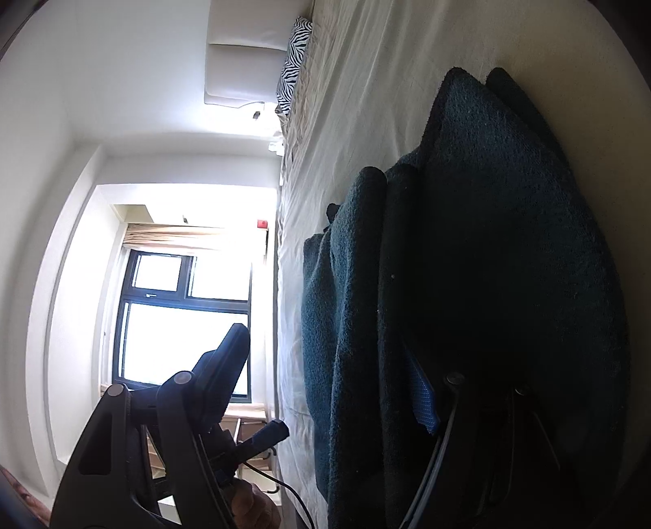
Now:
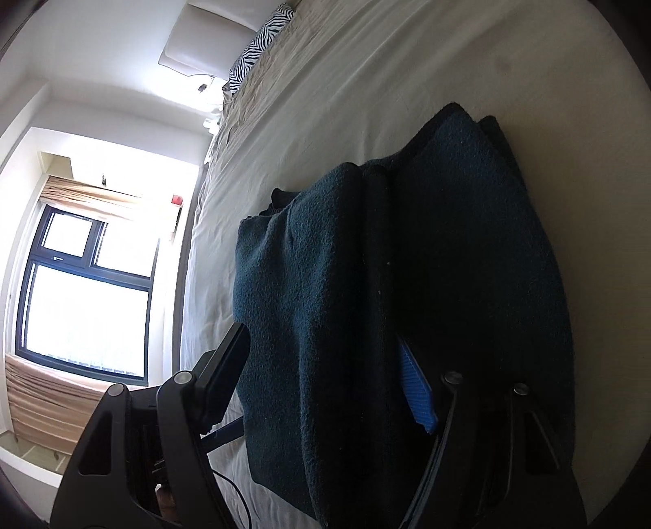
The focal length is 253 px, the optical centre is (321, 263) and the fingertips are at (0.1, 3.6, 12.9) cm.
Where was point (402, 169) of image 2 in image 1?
[427, 160]
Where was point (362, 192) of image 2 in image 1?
[384, 197]
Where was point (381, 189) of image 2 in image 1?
[398, 191]
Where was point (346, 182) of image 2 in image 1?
[364, 190]
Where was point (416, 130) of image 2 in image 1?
[429, 111]
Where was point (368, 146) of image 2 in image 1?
[400, 141]
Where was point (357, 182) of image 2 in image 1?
[377, 187]
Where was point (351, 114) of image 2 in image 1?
[379, 111]
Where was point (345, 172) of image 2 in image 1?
[362, 179]
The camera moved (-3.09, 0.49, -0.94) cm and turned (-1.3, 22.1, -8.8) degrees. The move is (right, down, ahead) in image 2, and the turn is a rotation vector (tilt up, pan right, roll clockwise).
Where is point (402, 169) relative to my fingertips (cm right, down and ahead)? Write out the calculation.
Same point in image 1: (427, 160)
Lens distortion: too large to triangulate
Depth ≈ 14.0 cm
Right of the camera ≈ 4.9 cm
Down from the camera ≈ -5.7 cm
Offset = (right, down, depth) − fingertips = (4.9, -5.7, 14.0) − (0.1, 3.6, 12.9) = (4.8, -9.3, 1.1) cm
Would closing now pinch that exact spot? no
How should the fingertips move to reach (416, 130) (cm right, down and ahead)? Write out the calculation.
Same point in image 1: (429, 111)
Lens distortion: too large to triangulate
Depth ≈ 14.0 cm
Right of the camera ≈ 6.2 cm
Down from the camera ≈ -8.7 cm
Offset = (right, down, depth) − fingertips = (6.2, -8.7, 14.0) − (0.1, 3.6, 12.9) = (6.1, -12.3, 1.1) cm
Would closing now pinch that exact spot? no
